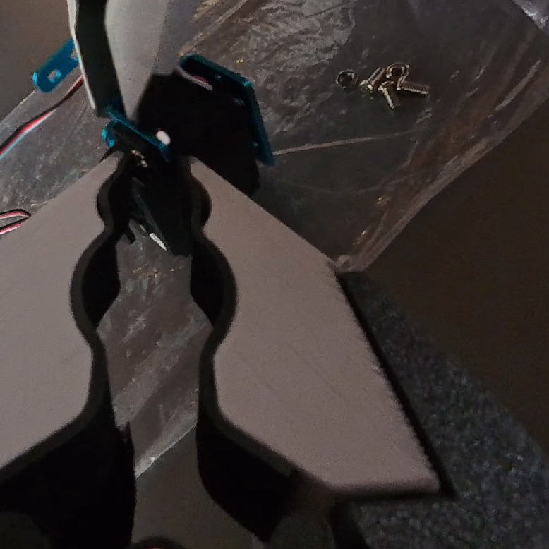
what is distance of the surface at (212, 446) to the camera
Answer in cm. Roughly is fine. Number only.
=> 8
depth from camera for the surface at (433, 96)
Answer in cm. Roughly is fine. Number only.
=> 19
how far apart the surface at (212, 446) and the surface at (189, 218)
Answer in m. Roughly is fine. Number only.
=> 0.06
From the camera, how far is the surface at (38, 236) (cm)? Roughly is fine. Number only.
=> 10
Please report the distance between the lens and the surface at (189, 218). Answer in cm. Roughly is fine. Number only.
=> 13
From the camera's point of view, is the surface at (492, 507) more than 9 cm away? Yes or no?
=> no
